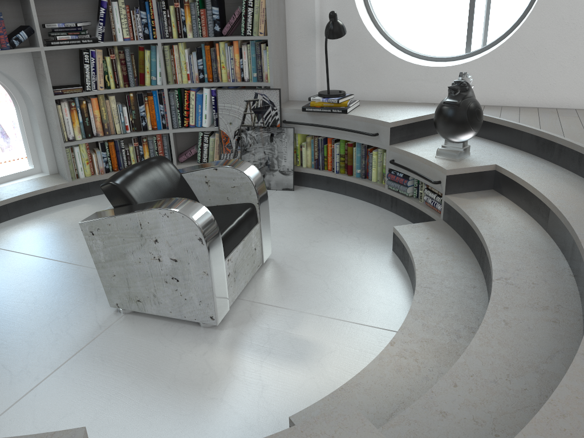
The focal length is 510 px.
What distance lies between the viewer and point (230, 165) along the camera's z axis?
2994 millimetres

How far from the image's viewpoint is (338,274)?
121 inches

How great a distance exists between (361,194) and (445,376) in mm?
2514

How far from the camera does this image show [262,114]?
14.3ft

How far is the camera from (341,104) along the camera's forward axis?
13.3 ft

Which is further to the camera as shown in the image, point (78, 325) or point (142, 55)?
point (142, 55)

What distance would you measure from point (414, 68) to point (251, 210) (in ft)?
7.07

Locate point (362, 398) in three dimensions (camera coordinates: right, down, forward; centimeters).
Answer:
(26, 72, 188)

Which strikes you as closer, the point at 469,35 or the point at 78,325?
the point at 78,325

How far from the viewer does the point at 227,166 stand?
297 centimetres

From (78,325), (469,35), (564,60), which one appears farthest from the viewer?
(469,35)

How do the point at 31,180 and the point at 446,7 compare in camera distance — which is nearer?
the point at 31,180

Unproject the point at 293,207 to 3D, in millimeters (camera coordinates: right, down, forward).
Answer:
(11, 28, 4074)

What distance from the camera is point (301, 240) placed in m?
3.51

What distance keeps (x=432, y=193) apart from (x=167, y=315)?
1.91 meters

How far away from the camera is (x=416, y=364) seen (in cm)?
204

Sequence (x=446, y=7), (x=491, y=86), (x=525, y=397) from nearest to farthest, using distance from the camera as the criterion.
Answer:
(x=525, y=397), (x=491, y=86), (x=446, y=7)

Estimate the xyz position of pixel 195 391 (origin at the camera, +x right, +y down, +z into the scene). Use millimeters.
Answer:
(-416, 812, 2186)

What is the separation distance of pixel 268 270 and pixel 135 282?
2.75 feet

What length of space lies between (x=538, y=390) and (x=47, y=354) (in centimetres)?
216

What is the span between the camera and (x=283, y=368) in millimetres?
2305

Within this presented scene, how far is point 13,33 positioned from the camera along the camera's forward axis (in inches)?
154

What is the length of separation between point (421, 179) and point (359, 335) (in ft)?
4.65
